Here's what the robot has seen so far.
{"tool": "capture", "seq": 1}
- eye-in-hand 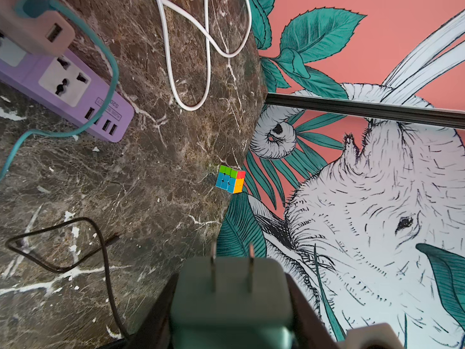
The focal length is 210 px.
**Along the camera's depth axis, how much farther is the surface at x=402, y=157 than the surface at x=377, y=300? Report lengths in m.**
0.087 meters.

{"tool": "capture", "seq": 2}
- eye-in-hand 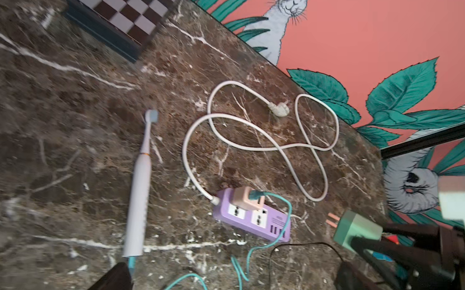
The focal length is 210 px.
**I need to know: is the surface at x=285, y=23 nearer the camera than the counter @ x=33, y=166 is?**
no

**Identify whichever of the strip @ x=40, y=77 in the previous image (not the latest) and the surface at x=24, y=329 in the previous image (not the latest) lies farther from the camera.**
The surface at x=24, y=329 in the previous image (not the latest), it's more distant.

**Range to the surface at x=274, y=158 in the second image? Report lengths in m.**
The surface at x=274, y=158 in the second image sits about 0.492 meters away.

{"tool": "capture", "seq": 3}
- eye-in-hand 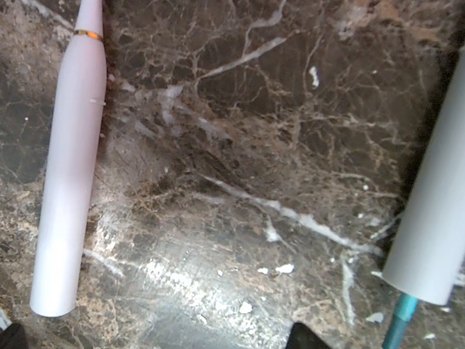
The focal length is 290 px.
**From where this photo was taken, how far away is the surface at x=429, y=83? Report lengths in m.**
0.169 meters.

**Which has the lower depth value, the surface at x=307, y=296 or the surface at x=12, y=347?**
The closer one is the surface at x=12, y=347.

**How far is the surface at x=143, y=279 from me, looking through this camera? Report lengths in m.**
Looks like 0.159 meters.

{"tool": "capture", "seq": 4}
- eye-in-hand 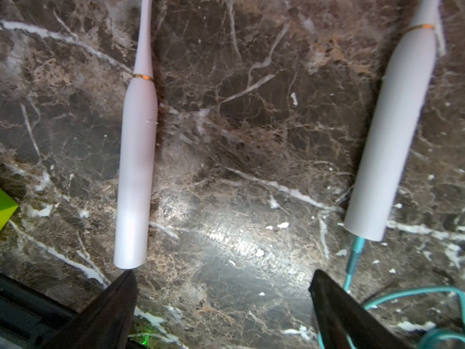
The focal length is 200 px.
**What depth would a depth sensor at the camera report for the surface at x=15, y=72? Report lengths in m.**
I'd say 0.146 meters.

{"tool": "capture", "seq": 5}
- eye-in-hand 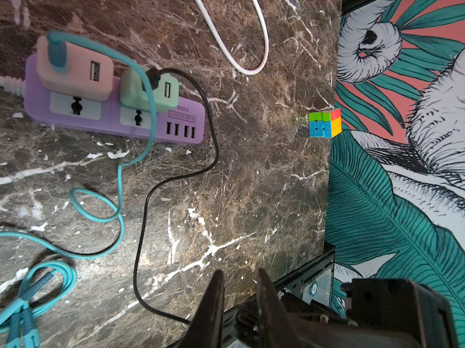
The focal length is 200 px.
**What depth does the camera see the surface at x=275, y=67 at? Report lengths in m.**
Approximately 0.376 meters.

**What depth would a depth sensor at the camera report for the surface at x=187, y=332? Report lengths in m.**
Maybe 0.062 meters.

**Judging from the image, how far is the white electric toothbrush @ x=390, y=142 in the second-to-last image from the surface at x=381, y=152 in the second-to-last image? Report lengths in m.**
About 0.008 meters apart.

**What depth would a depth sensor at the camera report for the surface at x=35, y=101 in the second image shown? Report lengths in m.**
0.287 meters or so.

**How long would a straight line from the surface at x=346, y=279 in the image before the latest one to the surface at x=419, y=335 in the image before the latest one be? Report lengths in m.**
It's about 0.094 meters.

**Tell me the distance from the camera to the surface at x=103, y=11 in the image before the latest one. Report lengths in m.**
Estimated at 0.140 meters.

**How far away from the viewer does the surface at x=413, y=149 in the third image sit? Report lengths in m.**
About 0.172 meters.

